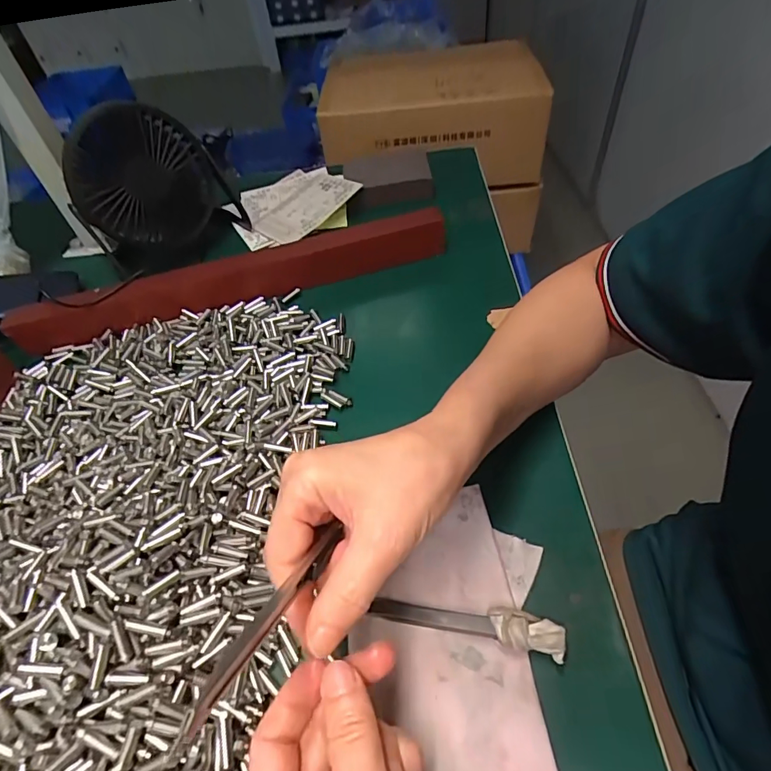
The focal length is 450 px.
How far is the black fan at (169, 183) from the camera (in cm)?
45.7
